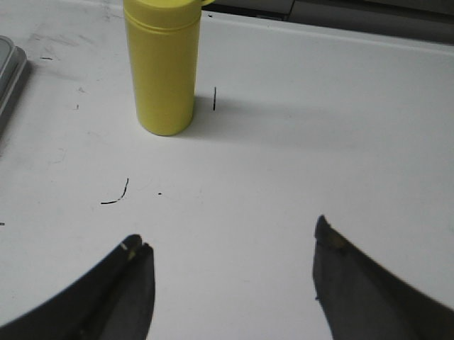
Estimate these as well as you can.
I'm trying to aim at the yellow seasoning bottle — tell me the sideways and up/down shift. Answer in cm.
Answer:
5.2 centimetres left, 7.3 centimetres up.
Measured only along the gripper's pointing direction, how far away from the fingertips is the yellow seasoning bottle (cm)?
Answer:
19.2 centimetres.
